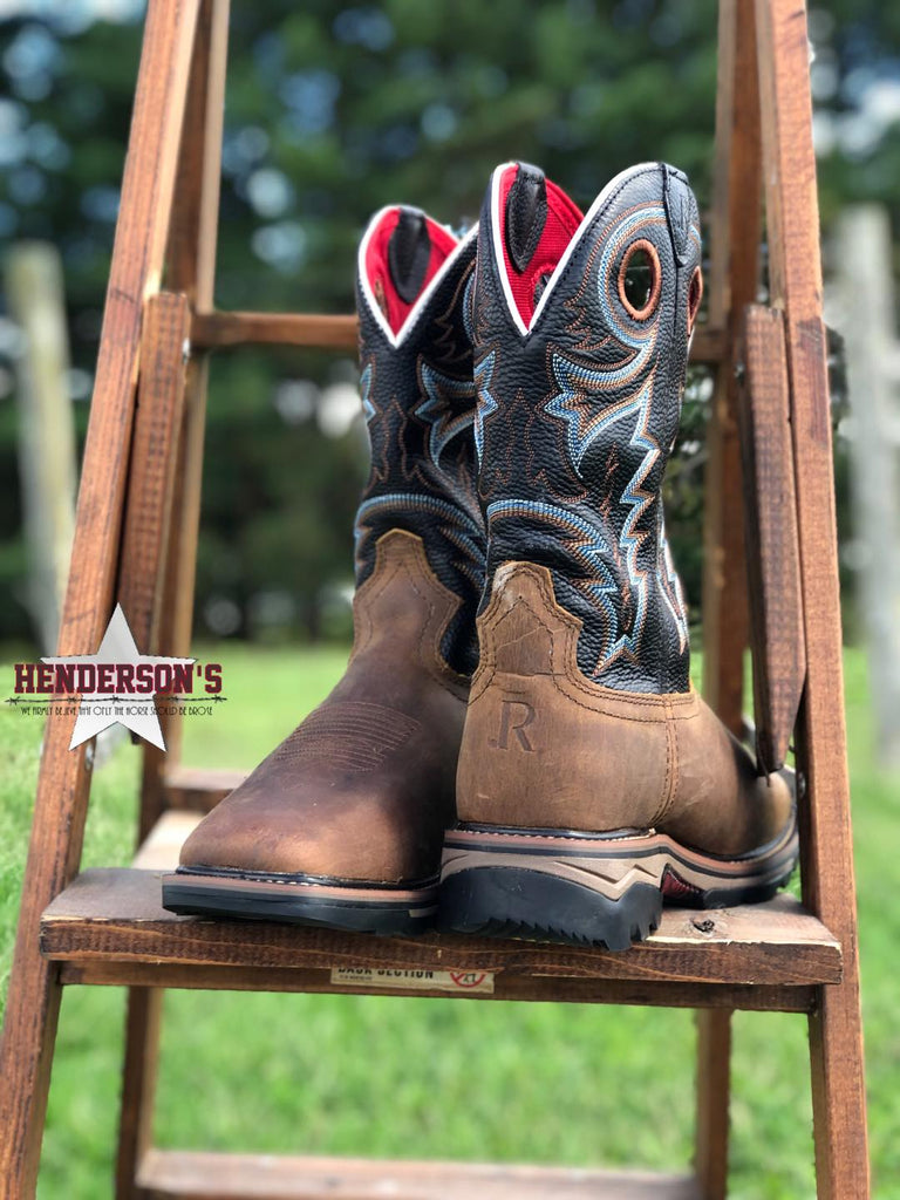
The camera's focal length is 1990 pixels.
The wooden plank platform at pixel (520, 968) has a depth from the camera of 0.881 meters.
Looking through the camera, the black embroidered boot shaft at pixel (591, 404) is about 0.908 meters away.
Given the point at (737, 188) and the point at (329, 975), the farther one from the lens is the point at (737, 188).
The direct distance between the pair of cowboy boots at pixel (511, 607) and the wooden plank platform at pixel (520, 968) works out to 0.162 meters.
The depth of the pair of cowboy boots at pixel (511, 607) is 0.908 meters.
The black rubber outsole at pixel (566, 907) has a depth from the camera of 0.855 meters.
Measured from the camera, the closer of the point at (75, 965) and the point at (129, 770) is the point at (75, 965).
